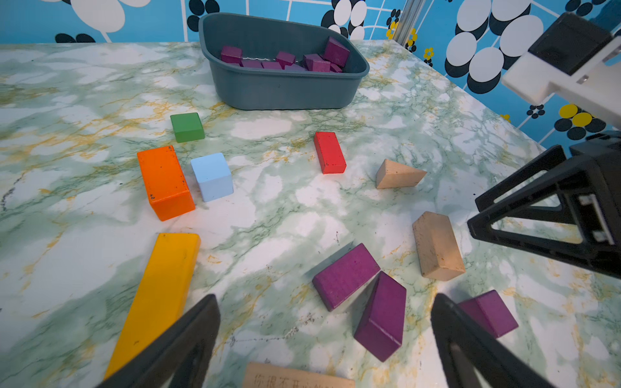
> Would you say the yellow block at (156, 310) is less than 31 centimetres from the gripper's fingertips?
yes
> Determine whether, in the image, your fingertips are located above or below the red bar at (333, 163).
below
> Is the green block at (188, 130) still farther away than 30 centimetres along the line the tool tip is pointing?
no
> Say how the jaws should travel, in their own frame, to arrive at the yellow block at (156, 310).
4.4 inches to the left, 2.1 inches down and 1.3 inches forward
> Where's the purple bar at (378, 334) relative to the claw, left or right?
right
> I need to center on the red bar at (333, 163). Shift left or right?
right
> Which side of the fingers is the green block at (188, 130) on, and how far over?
6.0 inches to the left
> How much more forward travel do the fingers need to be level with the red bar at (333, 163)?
7.6 inches
